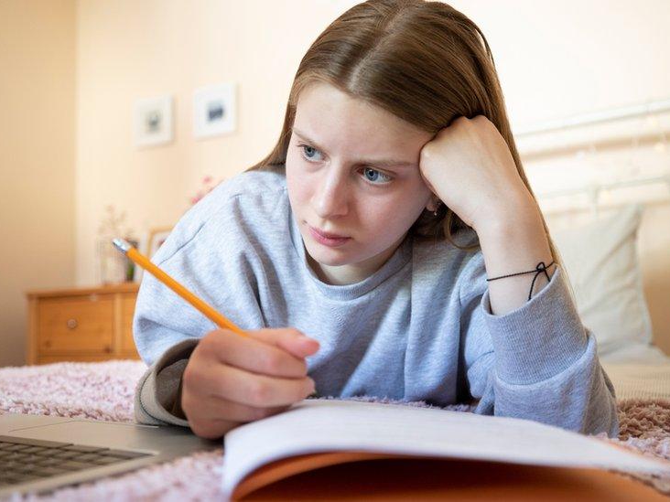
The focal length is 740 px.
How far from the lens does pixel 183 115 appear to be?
3.03 m

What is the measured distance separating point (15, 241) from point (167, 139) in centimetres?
77

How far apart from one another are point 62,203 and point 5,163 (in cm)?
33

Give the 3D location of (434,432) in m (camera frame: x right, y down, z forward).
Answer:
(0.06, 0.10, 0.42)

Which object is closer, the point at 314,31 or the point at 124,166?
the point at 314,31

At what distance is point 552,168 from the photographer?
2.24 metres

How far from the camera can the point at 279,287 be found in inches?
37.7

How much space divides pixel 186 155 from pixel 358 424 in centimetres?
271

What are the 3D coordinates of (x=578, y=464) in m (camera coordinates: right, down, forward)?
(0.13, 0.11, 0.40)

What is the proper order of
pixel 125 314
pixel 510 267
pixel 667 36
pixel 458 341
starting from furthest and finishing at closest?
pixel 125 314 → pixel 667 36 → pixel 458 341 → pixel 510 267

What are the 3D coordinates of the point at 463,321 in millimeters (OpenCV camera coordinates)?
(161, 88, 932)

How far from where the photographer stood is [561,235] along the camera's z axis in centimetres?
193

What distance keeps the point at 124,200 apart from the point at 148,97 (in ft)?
1.50

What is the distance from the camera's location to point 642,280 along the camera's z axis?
6.83 feet

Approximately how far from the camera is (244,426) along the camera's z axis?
0.50 m

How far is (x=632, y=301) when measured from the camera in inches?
70.4

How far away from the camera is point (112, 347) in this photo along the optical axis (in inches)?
101

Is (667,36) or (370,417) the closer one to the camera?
(370,417)

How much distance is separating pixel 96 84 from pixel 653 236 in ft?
7.96

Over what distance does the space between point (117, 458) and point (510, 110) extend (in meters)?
2.05

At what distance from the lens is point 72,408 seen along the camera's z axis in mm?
762

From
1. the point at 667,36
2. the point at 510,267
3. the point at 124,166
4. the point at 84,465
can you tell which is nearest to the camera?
the point at 84,465

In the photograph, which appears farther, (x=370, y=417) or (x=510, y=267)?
(x=510, y=267)
